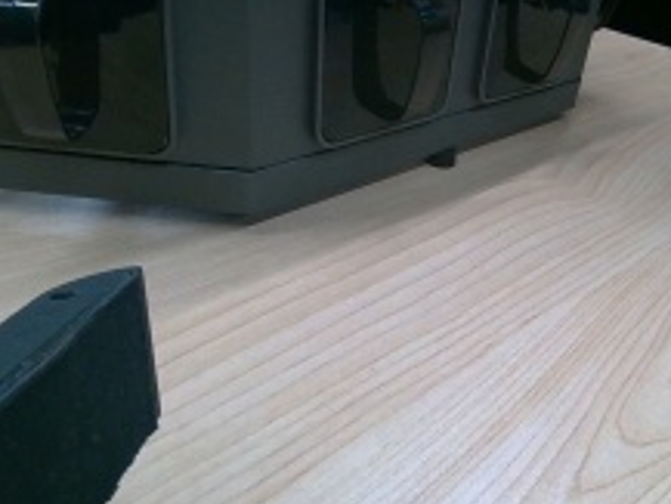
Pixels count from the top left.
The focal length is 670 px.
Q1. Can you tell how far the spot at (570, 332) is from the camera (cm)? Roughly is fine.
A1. 24 cm.

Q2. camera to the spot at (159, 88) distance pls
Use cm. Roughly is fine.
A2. 28 cm.

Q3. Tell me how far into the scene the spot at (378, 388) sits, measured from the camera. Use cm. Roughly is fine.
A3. 21 cm.

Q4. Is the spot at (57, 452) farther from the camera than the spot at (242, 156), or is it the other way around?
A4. The spot at (242, 156).

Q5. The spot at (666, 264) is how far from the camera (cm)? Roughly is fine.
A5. 29 cm.

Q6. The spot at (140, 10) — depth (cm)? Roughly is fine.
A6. 26 cm.

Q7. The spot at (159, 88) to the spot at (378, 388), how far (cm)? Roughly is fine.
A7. 15 cm.

